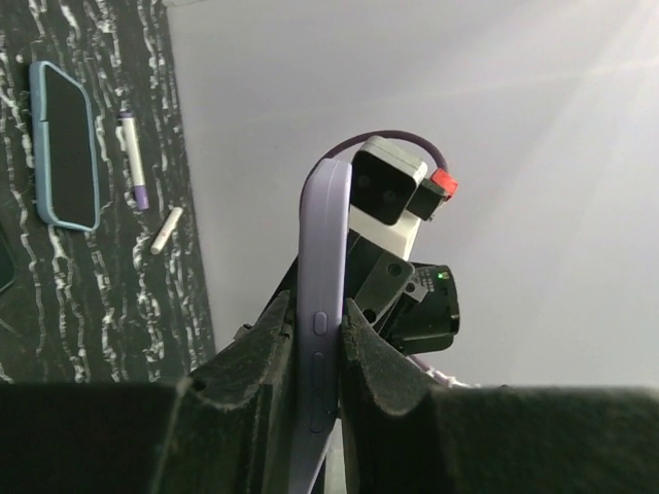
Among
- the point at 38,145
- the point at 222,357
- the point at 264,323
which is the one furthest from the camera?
the point at 38,145

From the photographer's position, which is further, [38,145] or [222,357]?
[38,145]

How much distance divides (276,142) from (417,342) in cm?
56.7

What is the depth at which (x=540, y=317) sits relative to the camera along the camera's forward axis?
0.802 meters

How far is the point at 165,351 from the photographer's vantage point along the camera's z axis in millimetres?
587

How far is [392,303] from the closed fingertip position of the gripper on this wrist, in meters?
0.111

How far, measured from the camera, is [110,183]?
1.660 feet

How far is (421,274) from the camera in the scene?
0.340m

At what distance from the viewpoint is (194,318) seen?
0.709 meters

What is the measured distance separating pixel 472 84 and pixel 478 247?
0.291 meters

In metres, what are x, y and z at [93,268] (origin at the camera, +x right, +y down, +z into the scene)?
(-0.240, 0.021, 0.446)

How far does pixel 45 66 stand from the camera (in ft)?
1.304

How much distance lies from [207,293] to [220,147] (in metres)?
0.271

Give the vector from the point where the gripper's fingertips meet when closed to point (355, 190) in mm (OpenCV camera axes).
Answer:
(21, -54, 127)

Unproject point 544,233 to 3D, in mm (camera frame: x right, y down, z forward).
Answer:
(382, -25, 795)

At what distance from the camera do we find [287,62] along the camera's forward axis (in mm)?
820

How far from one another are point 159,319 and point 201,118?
41.4 cm

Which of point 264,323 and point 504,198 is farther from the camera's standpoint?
point 504,198

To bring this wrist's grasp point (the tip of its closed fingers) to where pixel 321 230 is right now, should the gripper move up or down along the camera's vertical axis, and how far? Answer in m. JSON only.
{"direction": "up", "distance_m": 0.023}

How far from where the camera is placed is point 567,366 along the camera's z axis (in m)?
0.804

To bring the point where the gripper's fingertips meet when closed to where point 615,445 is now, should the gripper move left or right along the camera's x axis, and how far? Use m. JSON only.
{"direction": "right", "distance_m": 0.025}

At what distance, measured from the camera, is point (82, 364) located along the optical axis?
40.8cm

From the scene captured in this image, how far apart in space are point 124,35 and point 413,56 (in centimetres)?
48.1

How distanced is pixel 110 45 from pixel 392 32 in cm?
48.4

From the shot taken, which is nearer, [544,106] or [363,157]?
[363,157]

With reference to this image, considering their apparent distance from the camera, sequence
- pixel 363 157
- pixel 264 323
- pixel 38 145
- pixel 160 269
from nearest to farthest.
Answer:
pixel 264 323 < pixel 363 157 < pixel 38 145 < pixel 160 269

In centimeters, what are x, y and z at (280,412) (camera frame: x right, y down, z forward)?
(-0.9, 3.0, 8.1)
